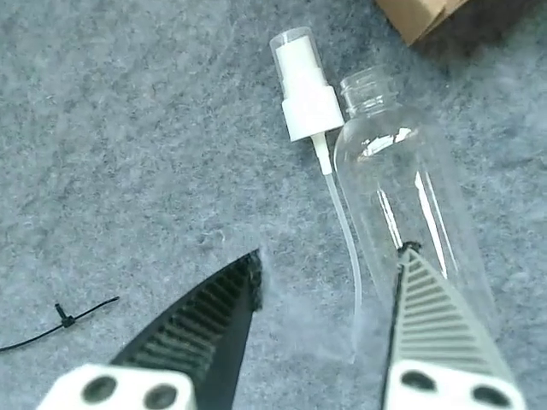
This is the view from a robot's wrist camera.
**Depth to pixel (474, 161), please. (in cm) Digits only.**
16.3

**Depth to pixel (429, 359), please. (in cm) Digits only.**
8.1

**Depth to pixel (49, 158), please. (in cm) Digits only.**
19.2

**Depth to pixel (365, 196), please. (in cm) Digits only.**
17.2

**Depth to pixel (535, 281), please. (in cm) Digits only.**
16.9

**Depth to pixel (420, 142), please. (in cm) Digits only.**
16.5

